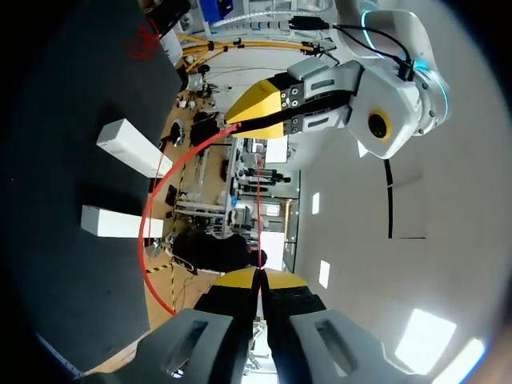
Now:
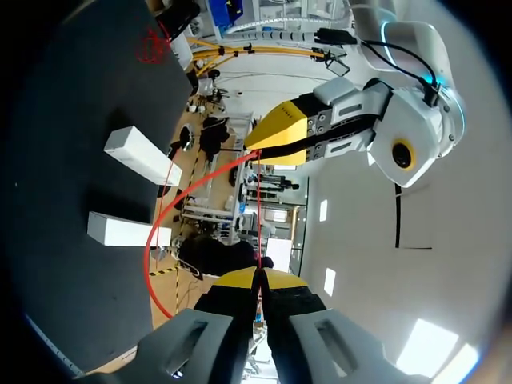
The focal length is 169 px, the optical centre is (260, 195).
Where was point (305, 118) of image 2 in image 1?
[278, 92]
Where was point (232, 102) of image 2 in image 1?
[222, 97]
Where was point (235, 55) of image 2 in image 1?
[225, 50]
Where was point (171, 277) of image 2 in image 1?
[166, 273]
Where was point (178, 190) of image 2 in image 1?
[170, 186]
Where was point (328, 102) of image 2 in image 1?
[300, 78]
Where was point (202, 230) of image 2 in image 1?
[195, 226]
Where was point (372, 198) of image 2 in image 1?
[364, 190]
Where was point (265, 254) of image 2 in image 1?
[258, 247]
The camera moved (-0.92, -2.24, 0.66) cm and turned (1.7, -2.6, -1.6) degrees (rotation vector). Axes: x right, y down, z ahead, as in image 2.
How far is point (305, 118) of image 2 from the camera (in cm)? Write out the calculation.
Same point in image 1: (278, 92)
Lens distortion: too large to triangulate
Depth ~ 10.4 cm
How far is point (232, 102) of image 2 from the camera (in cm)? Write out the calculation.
Same point in image 1: (222, 97)
Lens distortion: too large to triangulate
Depth ~ 287.6 cm
